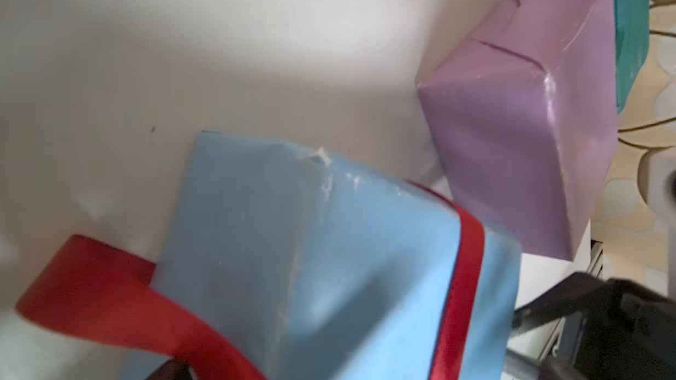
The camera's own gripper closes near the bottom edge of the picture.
Measured from the fingertips, the lilac box at (525,118) is 15.3 cm away.
